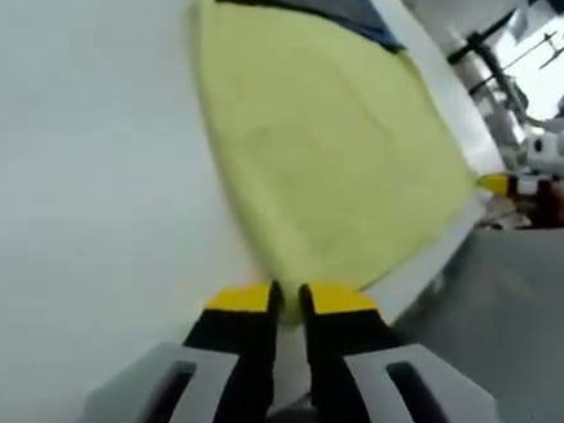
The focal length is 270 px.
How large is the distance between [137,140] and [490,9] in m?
4.952

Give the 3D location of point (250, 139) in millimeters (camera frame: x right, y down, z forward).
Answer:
(-18, -40, 150)

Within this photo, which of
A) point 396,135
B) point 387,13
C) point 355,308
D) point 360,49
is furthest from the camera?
point 387,13

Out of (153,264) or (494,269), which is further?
(494,269)

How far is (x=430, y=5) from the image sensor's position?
3070 mm

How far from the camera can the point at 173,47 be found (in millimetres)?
139

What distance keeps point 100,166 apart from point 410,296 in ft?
0.696

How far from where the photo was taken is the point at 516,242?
23.2cm

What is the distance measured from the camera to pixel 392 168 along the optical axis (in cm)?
21.9

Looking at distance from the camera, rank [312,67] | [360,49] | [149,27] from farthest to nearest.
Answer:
[360,49]
[312,67]
[149,27]

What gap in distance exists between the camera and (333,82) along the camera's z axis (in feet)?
0.707

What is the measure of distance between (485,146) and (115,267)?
2.241 feet

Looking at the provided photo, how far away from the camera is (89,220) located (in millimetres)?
94

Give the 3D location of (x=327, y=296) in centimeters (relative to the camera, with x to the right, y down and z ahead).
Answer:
(1.7, 3.3, 10.1)

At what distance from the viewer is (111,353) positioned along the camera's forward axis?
3.28 inches

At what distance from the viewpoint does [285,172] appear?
0.156 metres

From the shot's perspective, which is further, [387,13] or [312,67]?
[387,13]

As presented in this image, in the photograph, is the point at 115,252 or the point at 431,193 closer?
the point at 115,252

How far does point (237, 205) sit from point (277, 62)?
4.72 inches

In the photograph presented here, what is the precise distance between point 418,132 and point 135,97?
28.3 cm

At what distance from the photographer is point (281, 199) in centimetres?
14.9

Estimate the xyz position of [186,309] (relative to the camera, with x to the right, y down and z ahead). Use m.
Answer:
(-0.040, 0.043, 0.107)

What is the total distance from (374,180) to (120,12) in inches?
8.75
